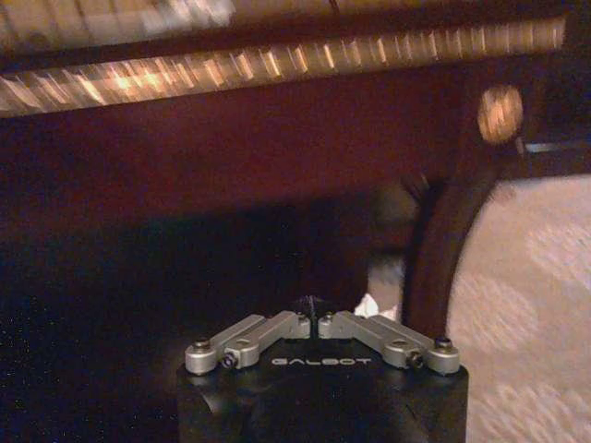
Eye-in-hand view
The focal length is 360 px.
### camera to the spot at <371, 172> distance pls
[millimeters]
Depth: 339 mm.

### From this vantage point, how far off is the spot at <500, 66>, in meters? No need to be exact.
0.31 m or so.

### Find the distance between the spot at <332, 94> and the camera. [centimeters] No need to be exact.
30 cm or so.

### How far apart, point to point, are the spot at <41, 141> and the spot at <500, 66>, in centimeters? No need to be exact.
Best guess: 38 cm.

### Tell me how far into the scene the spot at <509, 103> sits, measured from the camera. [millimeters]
Approximately 322 mm.

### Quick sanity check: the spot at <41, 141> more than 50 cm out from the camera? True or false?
false

